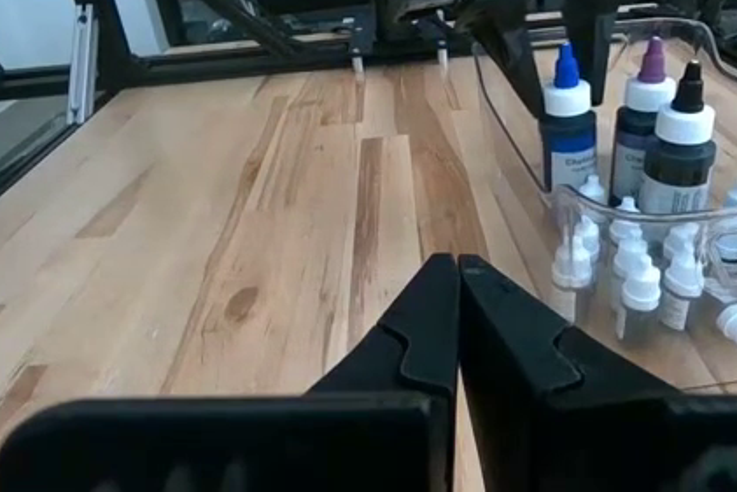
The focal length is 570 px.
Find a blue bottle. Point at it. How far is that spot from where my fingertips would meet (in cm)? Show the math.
Where the fingertips would meet: at (463, 276), depth ≈ 10.9 cm
Blue bottle: at (566, 125), depth ≈ 33.2 cm
Ahead = object depth - fingertip depth = 33.2 - 10.9 = 22.3 cm
Right of the fingertips ≈ 8.2 cm
Down from the fingertips ≈ -5.0 cm
Distance = √(ahead² + right² + down²) = √(22.3² + 8.2² + (-5.0)²) = 24.3 cm
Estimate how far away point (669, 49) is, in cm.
68.5
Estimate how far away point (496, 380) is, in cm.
7.5
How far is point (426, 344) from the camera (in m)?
0.069
